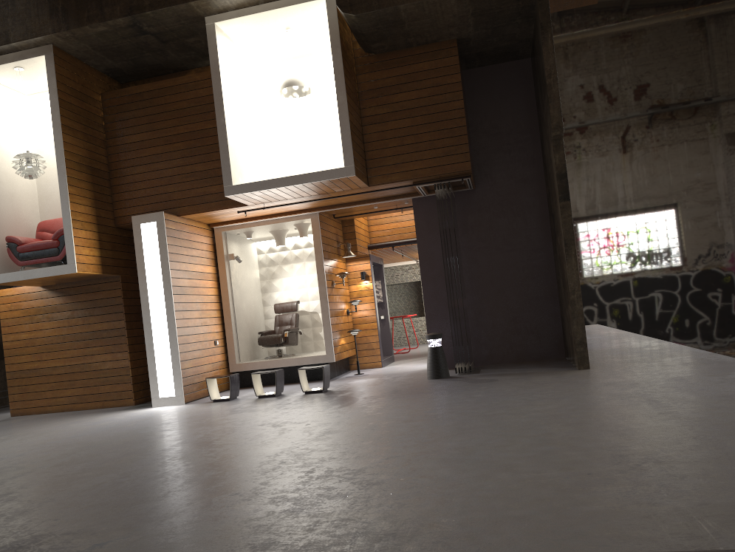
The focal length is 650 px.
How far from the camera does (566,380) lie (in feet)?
26.1

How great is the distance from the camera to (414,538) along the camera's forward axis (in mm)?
2987

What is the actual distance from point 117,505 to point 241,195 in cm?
623

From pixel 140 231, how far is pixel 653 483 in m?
8.95

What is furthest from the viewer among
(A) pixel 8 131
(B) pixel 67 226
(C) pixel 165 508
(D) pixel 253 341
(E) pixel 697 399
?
(D) pixel 253 341

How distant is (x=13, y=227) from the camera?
35.6 feet

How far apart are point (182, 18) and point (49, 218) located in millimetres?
4265

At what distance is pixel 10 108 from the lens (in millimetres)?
11208

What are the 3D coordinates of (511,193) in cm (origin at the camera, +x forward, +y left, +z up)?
(1120, -244, 139)

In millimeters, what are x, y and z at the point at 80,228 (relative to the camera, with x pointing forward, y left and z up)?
(10238, 4469, 734)

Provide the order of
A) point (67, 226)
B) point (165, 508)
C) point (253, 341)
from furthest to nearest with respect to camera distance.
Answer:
point (253, 341) > point (67, 226) > point (165, 508)

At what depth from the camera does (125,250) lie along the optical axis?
37.3 feet

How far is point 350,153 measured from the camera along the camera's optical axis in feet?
30.8

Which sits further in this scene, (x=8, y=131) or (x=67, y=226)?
(x=8, y=131)

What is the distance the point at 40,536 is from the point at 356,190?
24.6ft

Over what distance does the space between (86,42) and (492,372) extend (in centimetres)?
805

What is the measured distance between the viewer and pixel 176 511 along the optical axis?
3914 millimetres

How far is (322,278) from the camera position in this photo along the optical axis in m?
11.7

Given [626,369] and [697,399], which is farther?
[626,369]

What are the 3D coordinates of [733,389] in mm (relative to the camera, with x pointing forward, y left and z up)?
(6026, -3387, -1054)

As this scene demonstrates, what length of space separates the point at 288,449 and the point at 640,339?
31.6 ft

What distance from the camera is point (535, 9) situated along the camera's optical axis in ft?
30.8
